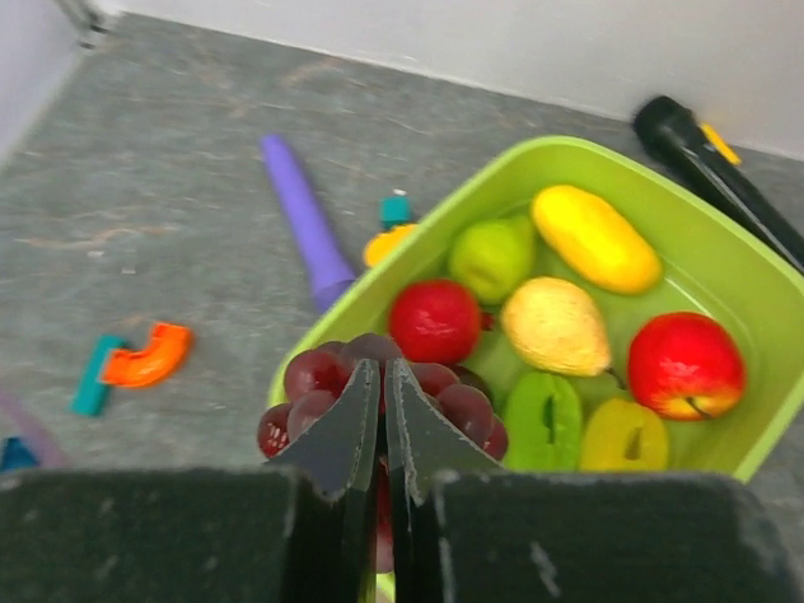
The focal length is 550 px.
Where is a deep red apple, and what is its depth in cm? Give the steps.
Position in the image: (686, 363)
Edge pixels: (686, 312), (686, 420)
Size in the image = 420 - 312 = 108 px
True size ≈ 7.8 cm
Depth = focal length · true size / size in the image = 550 · 7.8 / 108 = 39.7 cm
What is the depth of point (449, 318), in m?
0.417
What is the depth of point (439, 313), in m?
0.418
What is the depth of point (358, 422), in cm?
9.7
